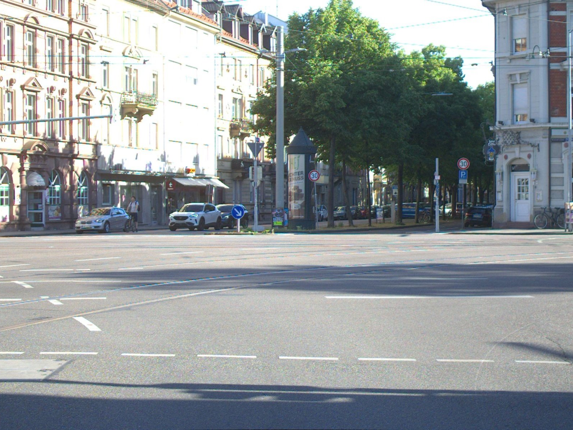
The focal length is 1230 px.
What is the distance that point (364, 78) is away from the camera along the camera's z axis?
6864cm

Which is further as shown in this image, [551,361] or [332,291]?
[332,291]

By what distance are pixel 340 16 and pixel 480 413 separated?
6105 centimetres

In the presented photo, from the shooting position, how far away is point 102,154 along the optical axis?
7519cm

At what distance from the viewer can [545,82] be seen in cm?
5795

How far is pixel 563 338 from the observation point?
12.7m

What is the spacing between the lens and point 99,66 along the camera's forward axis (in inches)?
2972

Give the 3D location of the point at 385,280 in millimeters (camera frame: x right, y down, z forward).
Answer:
(1614, 1066, 20112)

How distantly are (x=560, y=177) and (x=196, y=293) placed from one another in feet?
140

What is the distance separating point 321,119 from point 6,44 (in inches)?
715

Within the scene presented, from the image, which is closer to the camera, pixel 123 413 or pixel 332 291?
pixel 123 413

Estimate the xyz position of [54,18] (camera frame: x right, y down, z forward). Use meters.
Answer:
(-13.25, -11.18, 70.14)

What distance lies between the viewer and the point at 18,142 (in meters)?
66.2

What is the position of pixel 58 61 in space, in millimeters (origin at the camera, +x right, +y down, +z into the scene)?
(-13187, -8827, 70899)

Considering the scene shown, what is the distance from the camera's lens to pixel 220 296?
55.6ft

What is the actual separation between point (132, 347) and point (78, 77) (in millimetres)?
63123

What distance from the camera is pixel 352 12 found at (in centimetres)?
7003

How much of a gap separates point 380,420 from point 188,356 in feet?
10.4

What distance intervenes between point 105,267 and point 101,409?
15.3 meters

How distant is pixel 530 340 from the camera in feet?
41.0

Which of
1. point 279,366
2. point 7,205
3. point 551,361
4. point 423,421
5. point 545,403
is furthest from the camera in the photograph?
point 7,205

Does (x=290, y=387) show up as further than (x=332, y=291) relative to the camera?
No

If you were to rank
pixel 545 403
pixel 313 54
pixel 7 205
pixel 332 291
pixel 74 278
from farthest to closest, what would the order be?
pixel 313 54 → pixel 7 205 → pixel 74 278 → pixel 332 291 → pixel 545 403
